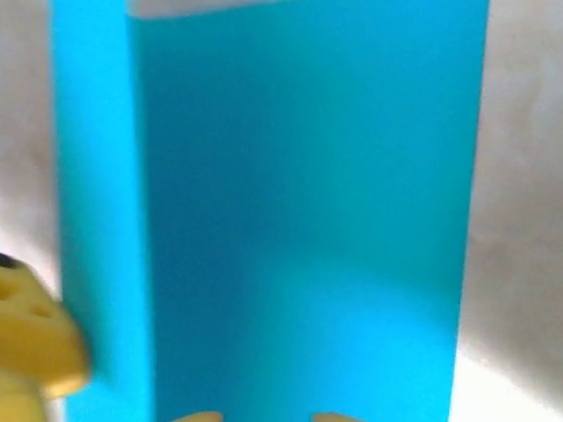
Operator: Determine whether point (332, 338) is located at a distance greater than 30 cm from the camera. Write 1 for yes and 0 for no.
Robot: 0
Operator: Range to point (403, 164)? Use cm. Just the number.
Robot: 11.5
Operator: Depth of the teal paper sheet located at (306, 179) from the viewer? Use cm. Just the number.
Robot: 12.8
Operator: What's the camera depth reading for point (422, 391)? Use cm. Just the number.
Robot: 11.6
